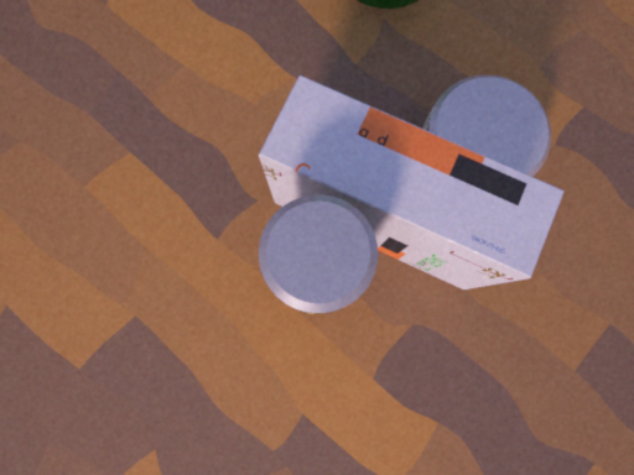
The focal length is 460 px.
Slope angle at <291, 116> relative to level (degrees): 0°
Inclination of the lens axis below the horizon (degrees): 80°
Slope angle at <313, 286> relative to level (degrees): 0°
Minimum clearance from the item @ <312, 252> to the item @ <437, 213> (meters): 0.01 m
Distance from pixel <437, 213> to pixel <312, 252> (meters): 0.07 m
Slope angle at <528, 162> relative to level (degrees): 1°
